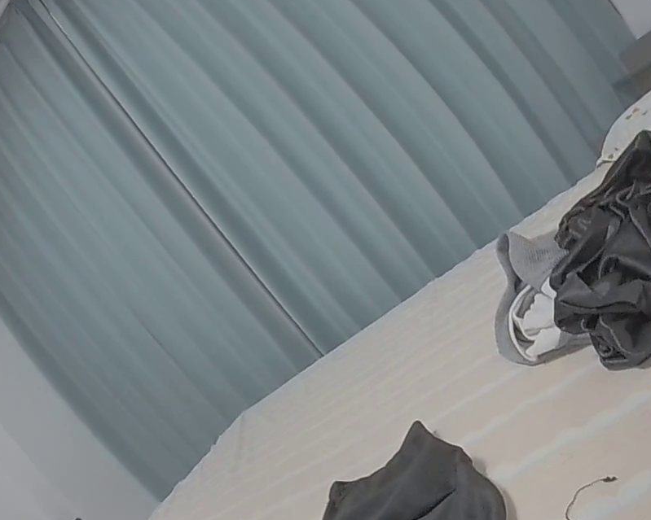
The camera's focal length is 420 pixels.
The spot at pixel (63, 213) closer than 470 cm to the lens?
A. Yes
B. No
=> A.
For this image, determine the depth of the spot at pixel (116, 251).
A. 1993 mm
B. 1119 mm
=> A.
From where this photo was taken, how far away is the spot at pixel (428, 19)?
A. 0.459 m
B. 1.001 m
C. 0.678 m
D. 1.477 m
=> D.
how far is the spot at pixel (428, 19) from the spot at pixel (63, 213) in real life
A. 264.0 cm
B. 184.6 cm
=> B.
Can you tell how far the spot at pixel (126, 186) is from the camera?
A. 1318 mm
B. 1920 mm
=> B.
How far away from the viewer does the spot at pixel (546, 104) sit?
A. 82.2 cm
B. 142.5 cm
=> B.
